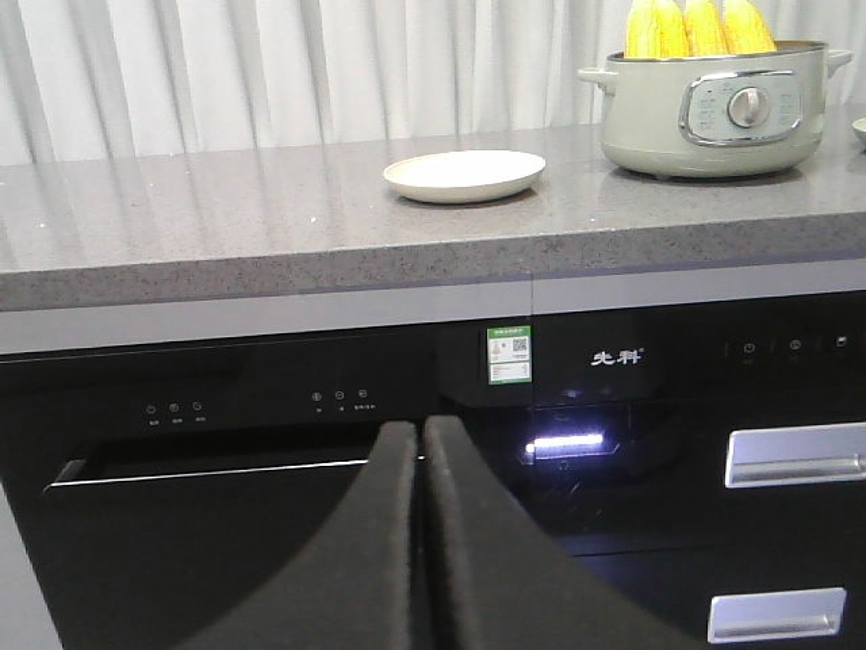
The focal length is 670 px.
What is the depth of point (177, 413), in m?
0.71
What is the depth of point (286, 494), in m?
0.74
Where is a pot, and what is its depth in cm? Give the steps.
Position in the image: (728, 114)
Endpoints: (714, 57), (723, 177)
Size in pixels = sqrt((723 - 714)^2 + (177 - 57)^2) = 120 px
True size ≈ 12.5 cm
Distance from the camera = focal length * true size / size in pixels = 670 * 12.5 / 120 = 69.8 cm
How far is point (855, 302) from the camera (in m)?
0.67
